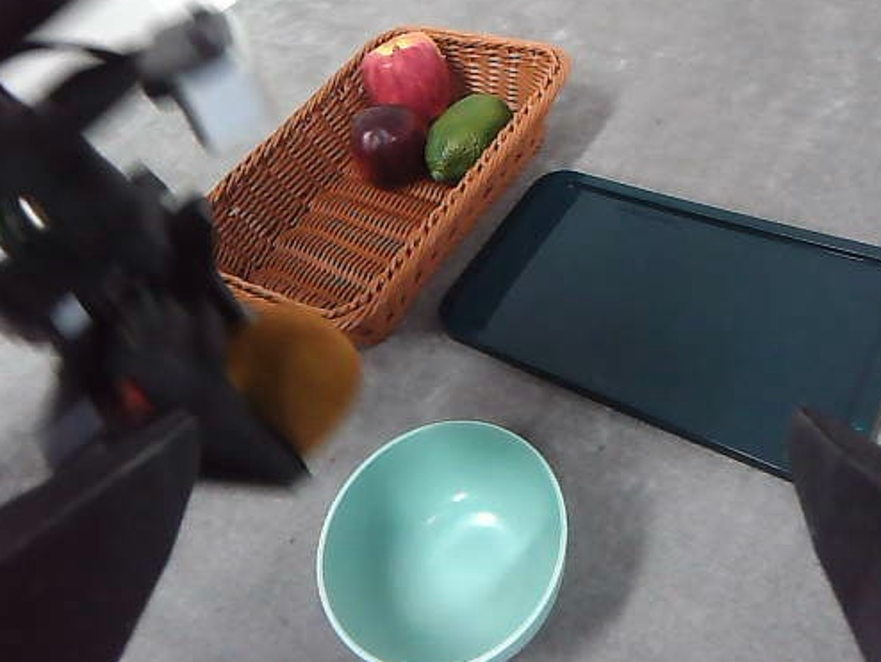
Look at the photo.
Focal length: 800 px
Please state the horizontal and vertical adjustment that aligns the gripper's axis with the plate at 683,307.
Right by 118 mm / down by 145 mm.

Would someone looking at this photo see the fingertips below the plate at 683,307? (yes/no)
Yes.

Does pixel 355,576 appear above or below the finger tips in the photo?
Below.

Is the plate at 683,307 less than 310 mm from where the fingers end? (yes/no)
No.

